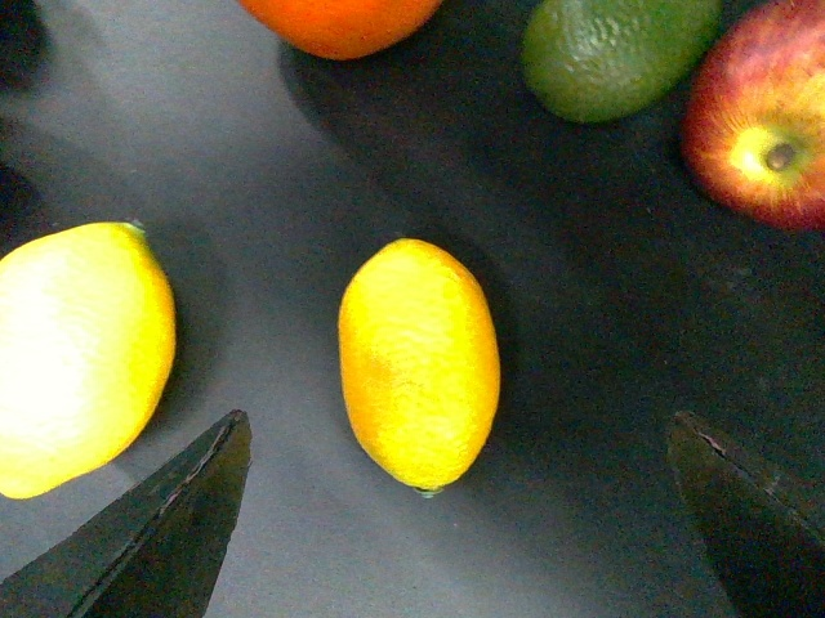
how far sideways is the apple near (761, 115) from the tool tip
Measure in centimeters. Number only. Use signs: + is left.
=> -10
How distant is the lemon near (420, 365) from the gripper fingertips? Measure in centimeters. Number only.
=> 5
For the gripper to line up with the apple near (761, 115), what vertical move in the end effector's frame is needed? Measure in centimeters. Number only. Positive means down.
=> -4
